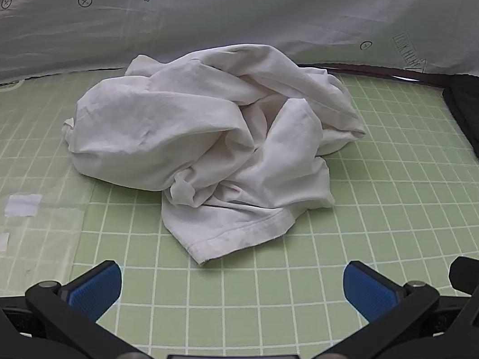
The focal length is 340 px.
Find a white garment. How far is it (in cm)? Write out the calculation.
Position in the image: (215, 136)
Endpoints: (162, 209), (281, 52)
Span in the image = √((281 - 162)² + (209 - 52)²) = 197 px
Physical span ≈ 23.7 cm
Distance from the camera = focal length × physical span / span in the image = 340 × 23.7 / 197 = 40.9 cm
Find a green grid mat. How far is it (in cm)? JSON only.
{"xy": [413, 217], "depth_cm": 43.0}
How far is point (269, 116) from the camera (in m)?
0.427
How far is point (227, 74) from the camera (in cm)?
38.5
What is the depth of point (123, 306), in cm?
33.0
